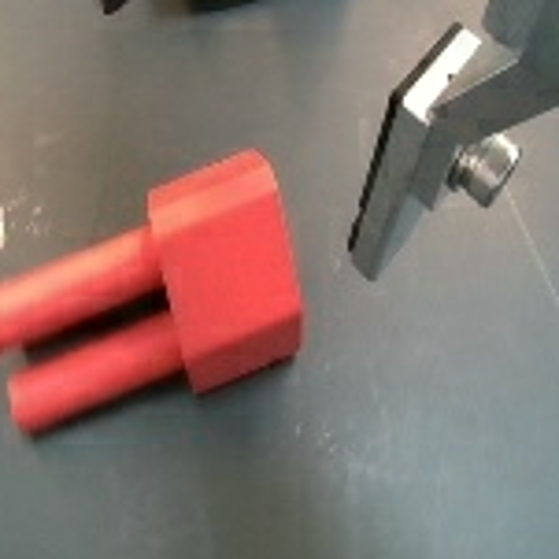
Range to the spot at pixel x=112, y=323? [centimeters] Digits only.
21.6
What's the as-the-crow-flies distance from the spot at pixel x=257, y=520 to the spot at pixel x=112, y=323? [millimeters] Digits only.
75
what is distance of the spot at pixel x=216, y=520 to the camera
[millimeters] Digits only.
195
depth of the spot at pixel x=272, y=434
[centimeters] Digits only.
20.7
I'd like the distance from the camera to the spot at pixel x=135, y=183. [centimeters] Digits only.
24.1
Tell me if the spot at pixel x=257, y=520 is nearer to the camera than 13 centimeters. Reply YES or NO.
NO
